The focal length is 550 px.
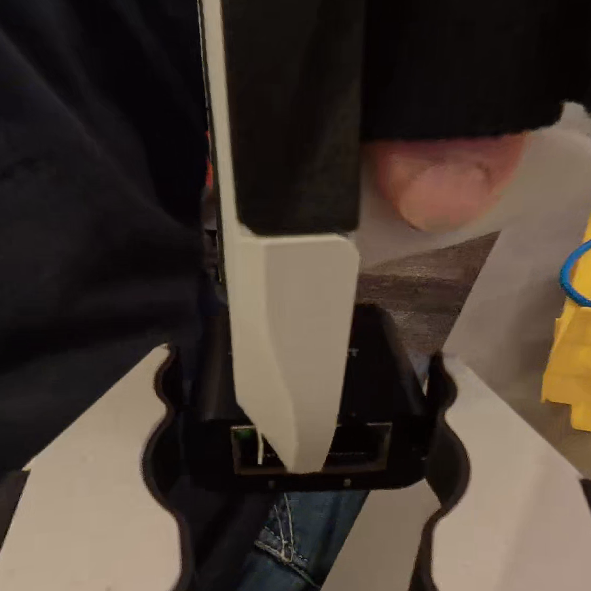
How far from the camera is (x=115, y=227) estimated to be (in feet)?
0.96

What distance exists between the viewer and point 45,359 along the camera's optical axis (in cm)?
26.0

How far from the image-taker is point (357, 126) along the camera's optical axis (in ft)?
0.22

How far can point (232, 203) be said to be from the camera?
0.07m

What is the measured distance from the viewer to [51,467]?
87 millimetres

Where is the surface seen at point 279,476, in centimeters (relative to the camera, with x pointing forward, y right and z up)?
(11.1, -0.3, -4.0)

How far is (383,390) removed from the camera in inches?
4.58

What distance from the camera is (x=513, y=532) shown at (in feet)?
0.24

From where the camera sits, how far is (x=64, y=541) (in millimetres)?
72

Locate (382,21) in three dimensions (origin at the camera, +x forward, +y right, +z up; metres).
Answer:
(0.067, 0.010, 0.028)

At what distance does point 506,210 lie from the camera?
9.1cm
